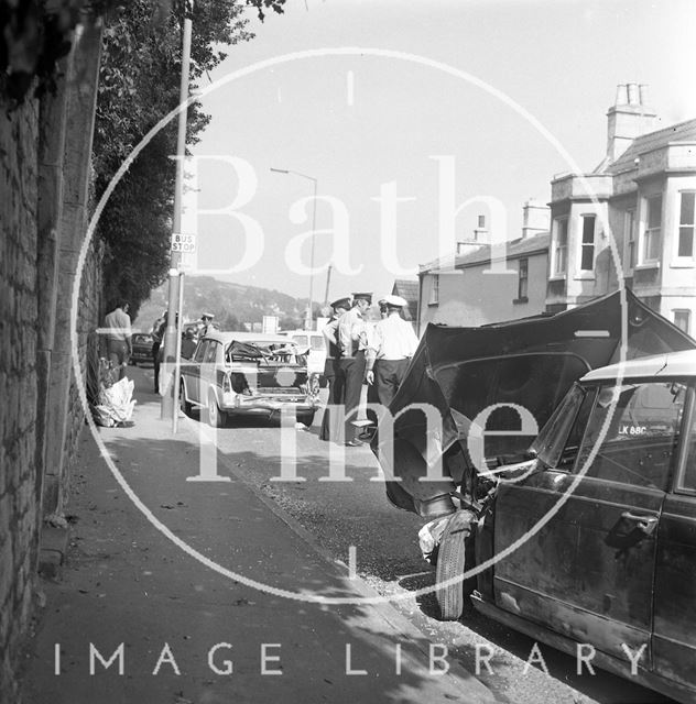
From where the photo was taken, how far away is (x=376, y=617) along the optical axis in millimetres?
5762

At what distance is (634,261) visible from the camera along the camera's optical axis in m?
31.1

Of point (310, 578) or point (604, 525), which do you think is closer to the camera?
point (604, 525)

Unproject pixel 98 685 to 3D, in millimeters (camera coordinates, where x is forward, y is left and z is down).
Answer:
(4379, 1166, 1562)

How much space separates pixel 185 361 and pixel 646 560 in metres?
14.7

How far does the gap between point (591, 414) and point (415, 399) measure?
177cm

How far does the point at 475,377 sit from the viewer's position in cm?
714

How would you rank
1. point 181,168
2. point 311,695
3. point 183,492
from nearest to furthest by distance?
point 311,695, point 183,492, point 181,168

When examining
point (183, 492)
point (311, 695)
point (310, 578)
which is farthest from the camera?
point (183, 492)

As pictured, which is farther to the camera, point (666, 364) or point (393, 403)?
point (393, 403)

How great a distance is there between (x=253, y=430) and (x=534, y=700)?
1114 centimetres

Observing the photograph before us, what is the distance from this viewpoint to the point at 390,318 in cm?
1248

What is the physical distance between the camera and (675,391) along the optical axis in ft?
15.3

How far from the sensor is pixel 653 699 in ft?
16.0

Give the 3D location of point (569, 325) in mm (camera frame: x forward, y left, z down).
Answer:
(6641, -1573, -191)

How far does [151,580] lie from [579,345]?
3384 mm

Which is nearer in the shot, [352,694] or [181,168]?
[352,694]

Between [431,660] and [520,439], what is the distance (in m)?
2.42

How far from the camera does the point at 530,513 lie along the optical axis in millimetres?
5262

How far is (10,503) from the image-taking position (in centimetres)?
412

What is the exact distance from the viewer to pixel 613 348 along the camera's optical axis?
258 inches

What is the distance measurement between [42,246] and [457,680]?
323 centimetres

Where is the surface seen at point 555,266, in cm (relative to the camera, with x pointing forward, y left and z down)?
(3491, -773, -318)
